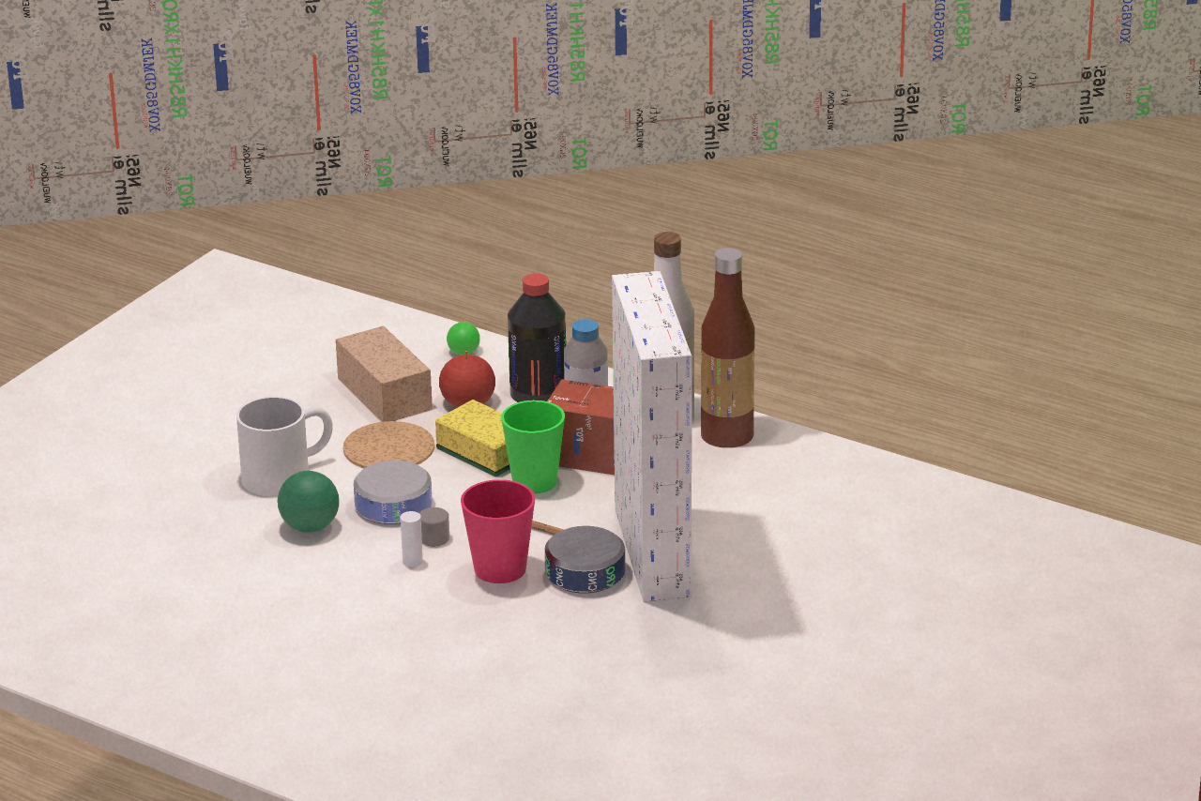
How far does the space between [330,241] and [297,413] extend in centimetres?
247.6

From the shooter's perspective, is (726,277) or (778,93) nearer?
(726,277)

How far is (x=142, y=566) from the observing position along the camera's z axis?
11.501ft

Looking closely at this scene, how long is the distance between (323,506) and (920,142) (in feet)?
10.168

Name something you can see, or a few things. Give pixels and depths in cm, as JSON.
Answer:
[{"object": "box", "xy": [384, 374], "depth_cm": 374.4}]

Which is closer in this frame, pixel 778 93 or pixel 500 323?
pixel 500 323

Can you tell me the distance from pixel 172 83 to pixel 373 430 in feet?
8.146

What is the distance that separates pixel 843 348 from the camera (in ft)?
18.746

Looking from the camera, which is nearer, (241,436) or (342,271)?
(241,436)

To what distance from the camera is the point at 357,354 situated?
3786 millimetres

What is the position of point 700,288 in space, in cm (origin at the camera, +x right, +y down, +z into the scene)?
(18.0, -20.2, 591.0)

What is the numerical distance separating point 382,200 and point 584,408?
2.656m

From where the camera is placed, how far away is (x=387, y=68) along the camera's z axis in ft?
20.152

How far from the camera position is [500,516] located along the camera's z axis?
3.493m

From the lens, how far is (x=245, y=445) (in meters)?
3.603

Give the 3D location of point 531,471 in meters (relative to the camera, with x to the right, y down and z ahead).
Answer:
(-0.076, 0.078, 3.601)

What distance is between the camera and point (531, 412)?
142.96 inches

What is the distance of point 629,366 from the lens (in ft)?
11.072
